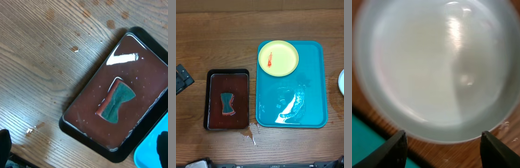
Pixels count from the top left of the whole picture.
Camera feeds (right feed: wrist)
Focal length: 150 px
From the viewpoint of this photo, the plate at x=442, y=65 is 18.6 centimeters away.
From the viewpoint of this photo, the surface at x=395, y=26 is 18.5 centimeters away.
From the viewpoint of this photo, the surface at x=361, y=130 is 27.0 centimeters away.
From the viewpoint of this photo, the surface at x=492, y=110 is 18.4 centimeters away.
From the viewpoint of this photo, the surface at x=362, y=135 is 27.3 centimeters away.
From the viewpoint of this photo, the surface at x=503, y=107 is 17.8 centimeters away.
